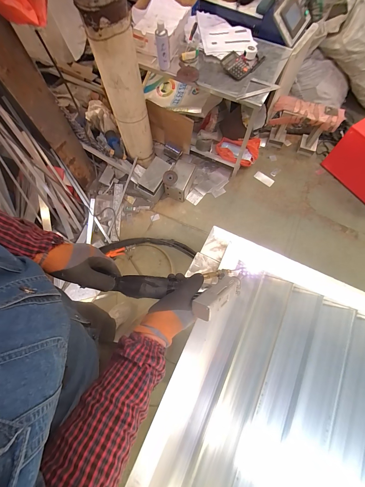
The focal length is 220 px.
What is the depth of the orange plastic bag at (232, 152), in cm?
157.9
